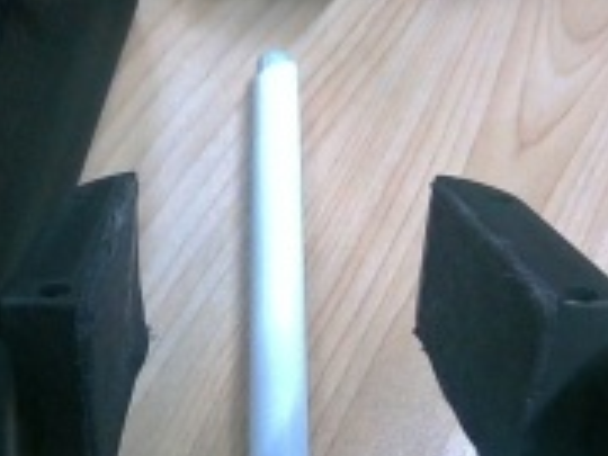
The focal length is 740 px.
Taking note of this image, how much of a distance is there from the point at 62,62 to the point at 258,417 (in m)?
0.086

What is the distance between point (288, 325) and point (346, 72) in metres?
0.084

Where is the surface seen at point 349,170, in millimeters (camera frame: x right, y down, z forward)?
(12, -15, 199)

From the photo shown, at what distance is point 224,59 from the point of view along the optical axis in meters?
0.216

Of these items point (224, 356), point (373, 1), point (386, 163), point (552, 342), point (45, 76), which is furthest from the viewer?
point (373, 1)

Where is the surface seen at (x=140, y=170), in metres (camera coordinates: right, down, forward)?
(-0.044, -0.016, 0.194)

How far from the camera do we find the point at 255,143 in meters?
0.195

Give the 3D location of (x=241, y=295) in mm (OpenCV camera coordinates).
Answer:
(-16, 16, 178)

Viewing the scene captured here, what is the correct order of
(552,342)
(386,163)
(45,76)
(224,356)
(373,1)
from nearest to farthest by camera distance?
(552,342) < (45,76) < (224,356) < (386,163) < (373,1)

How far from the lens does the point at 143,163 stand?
0.641ft

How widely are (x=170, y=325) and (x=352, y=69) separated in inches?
3.73

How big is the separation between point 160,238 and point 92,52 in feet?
0.160

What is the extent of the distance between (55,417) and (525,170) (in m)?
0.158

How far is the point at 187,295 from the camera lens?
17.7cm

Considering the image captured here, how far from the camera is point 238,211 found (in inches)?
7.49

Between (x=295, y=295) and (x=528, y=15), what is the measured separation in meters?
0.123

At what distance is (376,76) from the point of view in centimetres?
21.7

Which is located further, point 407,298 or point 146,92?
point 146,92

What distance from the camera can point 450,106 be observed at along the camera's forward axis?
0.212m

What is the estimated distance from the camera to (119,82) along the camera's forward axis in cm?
20.9

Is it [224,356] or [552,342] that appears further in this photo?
[224,356]

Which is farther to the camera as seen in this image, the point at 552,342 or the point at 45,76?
the point at 45,76

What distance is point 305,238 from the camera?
0.188 m
